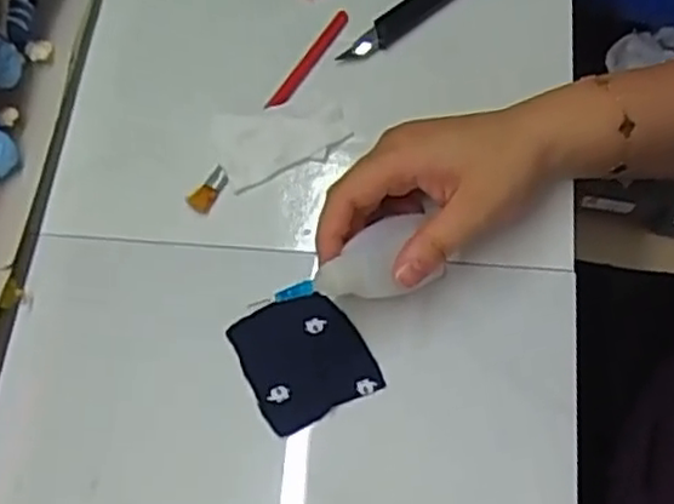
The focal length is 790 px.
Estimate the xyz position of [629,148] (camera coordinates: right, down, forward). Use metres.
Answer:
(0.147, -0.052, 0.381)

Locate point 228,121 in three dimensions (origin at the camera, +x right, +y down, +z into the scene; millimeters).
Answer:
(-56, -69, 429)

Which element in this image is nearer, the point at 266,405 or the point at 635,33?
the point at 266,405

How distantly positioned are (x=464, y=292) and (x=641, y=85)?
13.7 centimetres

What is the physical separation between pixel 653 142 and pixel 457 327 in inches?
5.36

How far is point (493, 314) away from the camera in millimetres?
390

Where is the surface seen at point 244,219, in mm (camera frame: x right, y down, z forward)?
(-47, -17, 421)

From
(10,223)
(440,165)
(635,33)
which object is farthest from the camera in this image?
(635,33)

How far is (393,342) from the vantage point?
0.388m

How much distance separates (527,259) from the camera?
1.301 ft

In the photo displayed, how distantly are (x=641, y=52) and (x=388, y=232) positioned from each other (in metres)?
0.677

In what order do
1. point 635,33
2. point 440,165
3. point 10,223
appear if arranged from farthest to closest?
point 635,33, point 10,223, point 440,165

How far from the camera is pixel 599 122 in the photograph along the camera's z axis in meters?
0.369

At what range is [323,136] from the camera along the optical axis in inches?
16.97

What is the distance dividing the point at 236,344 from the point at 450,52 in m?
0.227

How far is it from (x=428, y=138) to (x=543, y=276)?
9.6 cm

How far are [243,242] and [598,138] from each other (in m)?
0.187

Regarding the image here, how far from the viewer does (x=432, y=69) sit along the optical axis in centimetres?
49.7

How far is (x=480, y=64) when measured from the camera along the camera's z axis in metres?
0.508

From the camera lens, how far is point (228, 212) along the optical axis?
42.2cm

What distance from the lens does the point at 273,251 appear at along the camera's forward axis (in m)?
0.415

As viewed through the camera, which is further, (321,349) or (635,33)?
(635,33)

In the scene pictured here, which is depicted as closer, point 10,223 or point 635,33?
point 10,223
